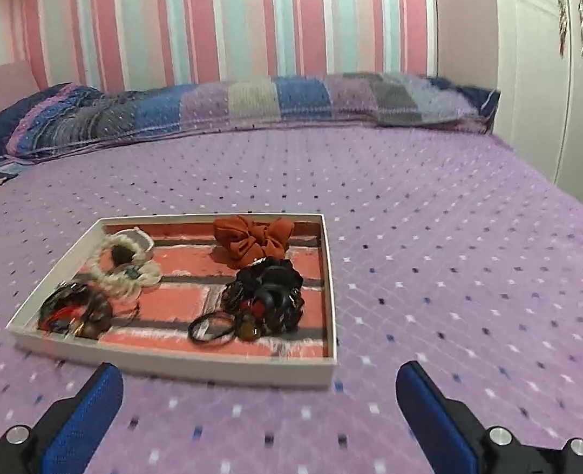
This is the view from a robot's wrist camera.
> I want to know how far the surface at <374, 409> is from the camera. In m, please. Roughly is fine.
0.23
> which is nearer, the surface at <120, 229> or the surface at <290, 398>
surface at <290, 398>
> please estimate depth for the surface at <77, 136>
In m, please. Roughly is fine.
1.02
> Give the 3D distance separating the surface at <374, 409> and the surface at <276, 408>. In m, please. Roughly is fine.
0.08
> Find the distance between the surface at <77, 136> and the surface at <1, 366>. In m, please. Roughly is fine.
1.06
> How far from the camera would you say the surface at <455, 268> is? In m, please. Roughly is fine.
0.38
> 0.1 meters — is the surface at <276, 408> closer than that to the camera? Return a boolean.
False
